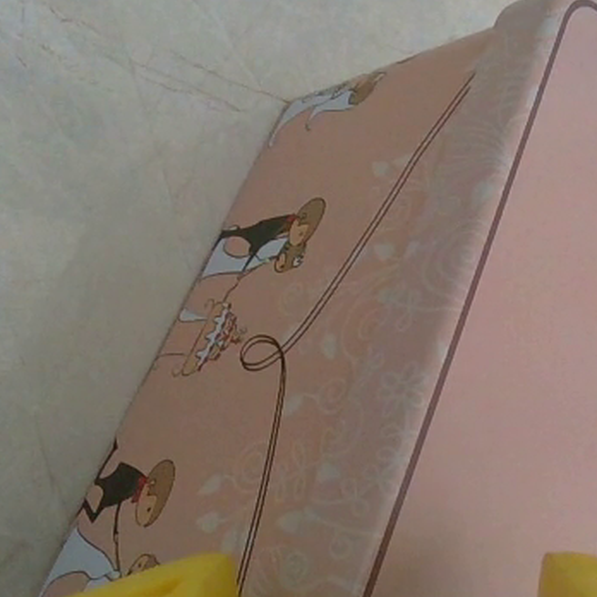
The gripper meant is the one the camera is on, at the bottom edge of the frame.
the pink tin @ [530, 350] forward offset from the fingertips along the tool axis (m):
0.034
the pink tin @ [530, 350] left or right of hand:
right
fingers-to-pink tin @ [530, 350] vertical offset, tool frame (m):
0.019 up
